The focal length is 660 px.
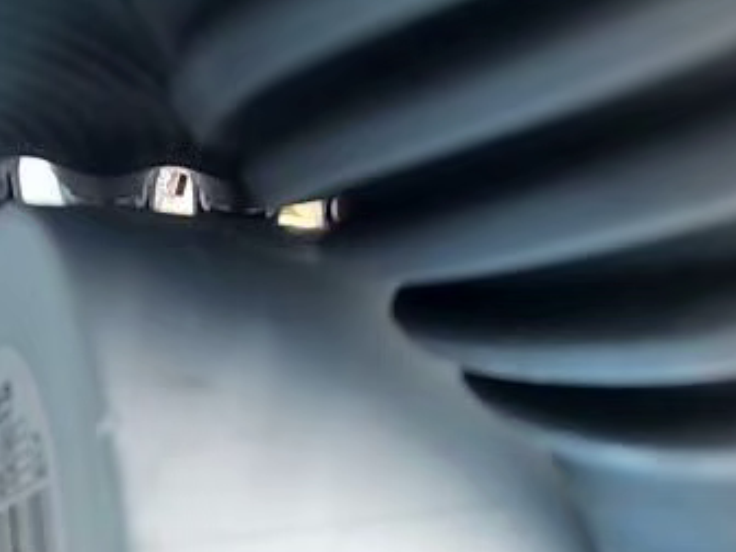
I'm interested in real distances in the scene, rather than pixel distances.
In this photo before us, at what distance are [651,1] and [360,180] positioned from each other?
2.5 centimetres

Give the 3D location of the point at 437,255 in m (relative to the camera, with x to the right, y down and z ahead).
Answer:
(0.006, -0.002, 0.066)

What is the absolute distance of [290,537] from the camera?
0.189ft

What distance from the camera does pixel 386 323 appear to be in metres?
0.074

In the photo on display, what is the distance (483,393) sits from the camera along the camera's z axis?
7.2cm

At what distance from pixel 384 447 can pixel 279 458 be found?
0.011 m

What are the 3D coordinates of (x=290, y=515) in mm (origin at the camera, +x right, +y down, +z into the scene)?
(-7, 22, 58)

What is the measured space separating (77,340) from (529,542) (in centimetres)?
5.1

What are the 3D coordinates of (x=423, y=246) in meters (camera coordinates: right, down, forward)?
(0.005, -0.003, 0.066)

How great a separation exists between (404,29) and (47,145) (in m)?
0.045

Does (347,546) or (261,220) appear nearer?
(347,546)

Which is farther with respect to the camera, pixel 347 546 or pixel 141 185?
pixel 141 185

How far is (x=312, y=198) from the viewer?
7.0 cm

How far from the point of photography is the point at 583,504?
7.1cm

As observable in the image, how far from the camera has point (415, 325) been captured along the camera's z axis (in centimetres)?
7.2

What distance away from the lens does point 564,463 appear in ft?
0.233

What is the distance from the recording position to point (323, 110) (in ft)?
0.208

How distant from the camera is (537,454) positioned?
0.074m

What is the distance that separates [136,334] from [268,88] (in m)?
0.026

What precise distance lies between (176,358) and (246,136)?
2.3cm
